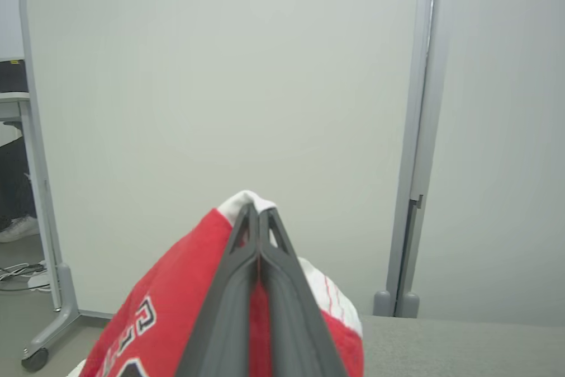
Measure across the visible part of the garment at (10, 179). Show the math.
True size ≈ 40.5 cm
Edges: (5, 144), (17, 217)
Apparent size = √((17 − 5)² + (217 − 144)²) = 74 px
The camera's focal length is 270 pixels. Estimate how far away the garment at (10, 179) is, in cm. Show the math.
Depth = focal length × true size ÷ apparent size = 270 × 40.5 ÷ 74 = 147.8 cm
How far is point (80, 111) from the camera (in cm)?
71.7
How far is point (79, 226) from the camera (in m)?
0.81
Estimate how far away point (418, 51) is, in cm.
57.5
